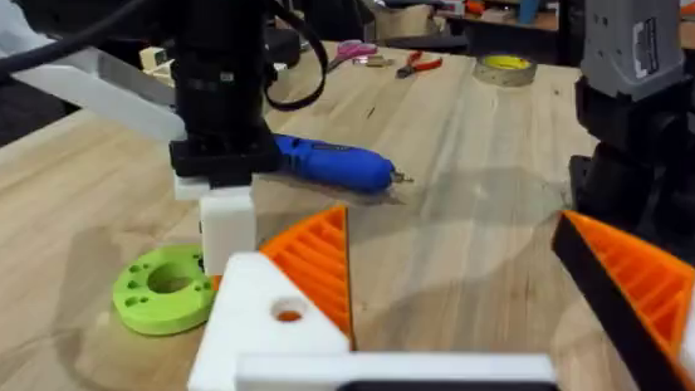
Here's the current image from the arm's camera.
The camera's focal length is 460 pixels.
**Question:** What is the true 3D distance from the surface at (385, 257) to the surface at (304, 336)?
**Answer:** 30.4 cm

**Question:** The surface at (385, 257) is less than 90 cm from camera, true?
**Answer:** yes

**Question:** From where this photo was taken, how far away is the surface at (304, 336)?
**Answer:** 12.4 cm

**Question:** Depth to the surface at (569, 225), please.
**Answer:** 17.9 cm

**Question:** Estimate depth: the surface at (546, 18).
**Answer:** 190.9 cm

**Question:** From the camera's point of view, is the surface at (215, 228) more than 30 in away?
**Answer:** no

